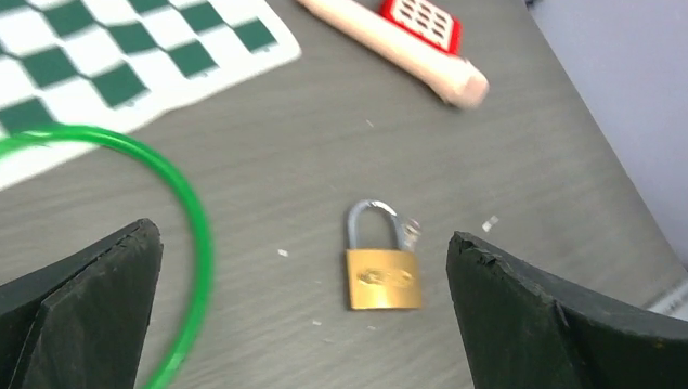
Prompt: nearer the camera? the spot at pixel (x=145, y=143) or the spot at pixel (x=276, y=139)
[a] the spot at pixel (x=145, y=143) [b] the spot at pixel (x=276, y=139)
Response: a

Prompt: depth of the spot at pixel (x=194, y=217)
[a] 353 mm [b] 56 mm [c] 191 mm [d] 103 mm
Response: a

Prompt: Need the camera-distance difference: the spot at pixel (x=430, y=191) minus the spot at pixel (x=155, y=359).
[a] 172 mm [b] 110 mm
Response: a

